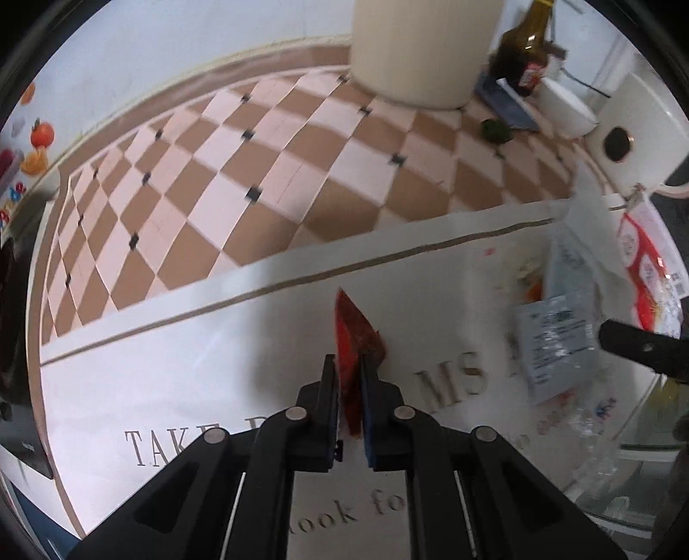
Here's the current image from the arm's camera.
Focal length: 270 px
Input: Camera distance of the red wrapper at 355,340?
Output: 11.8 centimetres
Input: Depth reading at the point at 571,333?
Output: 13.0 centimetres
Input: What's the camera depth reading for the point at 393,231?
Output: 16.9 centimetres
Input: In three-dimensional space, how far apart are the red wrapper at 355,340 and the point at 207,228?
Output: 13.5 centimetres
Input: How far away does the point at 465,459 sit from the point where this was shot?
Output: 6.2 centimetres
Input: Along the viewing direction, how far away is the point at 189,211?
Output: 17.1 centimetres
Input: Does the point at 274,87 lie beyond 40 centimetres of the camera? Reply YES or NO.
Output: NO
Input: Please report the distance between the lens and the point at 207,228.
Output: 16.8 centimetres
